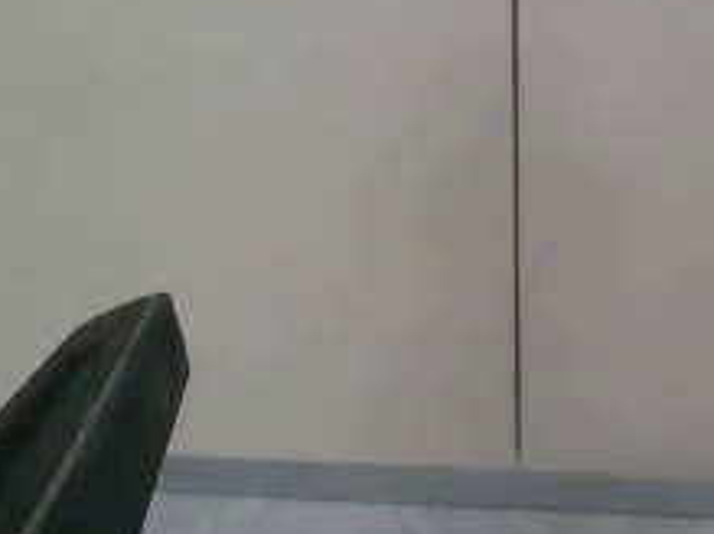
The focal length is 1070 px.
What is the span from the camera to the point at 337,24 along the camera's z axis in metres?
0.619

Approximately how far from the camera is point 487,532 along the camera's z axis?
3.025ft

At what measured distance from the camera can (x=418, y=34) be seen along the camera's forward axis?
24.21 inches

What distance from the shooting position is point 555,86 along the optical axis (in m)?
0.621

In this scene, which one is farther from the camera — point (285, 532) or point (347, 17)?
point (285, 532)

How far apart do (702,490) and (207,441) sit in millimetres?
423

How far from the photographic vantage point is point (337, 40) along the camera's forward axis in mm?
624

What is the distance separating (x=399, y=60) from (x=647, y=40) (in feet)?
0.465

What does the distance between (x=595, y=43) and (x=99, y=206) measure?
0.338m

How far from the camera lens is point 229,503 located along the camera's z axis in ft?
3.220

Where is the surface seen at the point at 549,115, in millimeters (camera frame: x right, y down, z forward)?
(115, -90, 633)

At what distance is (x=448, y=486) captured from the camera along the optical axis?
0.938 metres

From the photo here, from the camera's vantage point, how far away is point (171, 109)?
2.203 feet

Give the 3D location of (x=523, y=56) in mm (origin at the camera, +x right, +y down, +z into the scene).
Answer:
(96, -120, 612)

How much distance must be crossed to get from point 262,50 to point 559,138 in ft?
0.594

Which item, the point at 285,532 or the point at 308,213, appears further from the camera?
the point at 285,532

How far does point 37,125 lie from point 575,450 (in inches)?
17.66

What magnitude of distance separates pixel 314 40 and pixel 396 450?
0.352 metres

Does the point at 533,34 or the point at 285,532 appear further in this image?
the point at 285,532

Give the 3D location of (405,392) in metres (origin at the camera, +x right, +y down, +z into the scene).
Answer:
(0.037, 0.095, 0.797)

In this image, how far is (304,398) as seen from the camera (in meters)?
0.817
